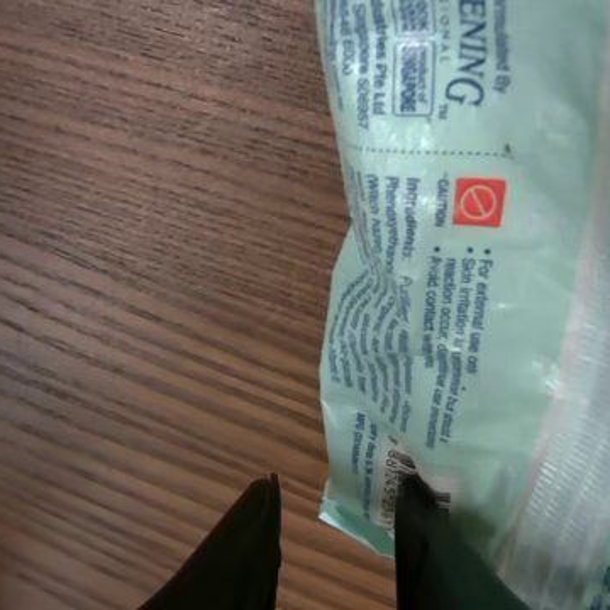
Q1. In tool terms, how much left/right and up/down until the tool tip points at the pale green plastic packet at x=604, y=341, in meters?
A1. Right by 0.04 metres, up by 0.03 metres

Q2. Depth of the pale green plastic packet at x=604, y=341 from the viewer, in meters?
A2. 0.08 metres

